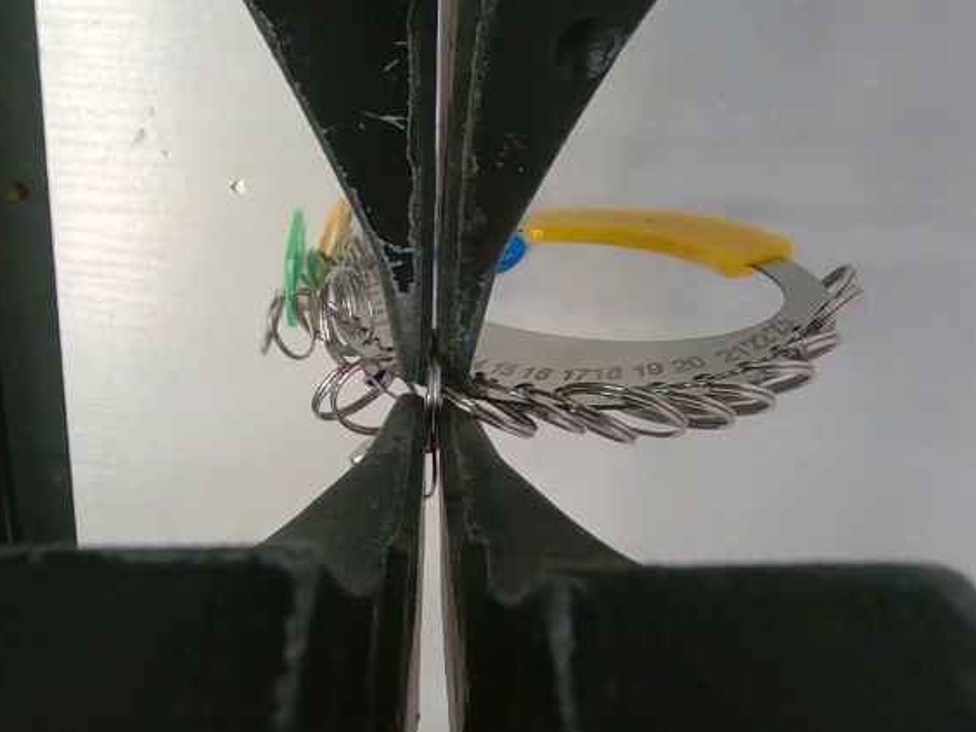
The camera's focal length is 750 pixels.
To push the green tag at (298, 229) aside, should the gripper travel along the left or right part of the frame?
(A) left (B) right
(A) left
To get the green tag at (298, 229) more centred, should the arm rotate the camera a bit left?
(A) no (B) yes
(B) yes
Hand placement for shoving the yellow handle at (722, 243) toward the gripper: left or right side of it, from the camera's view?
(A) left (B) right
(B) right
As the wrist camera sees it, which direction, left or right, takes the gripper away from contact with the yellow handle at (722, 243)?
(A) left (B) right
(A) left
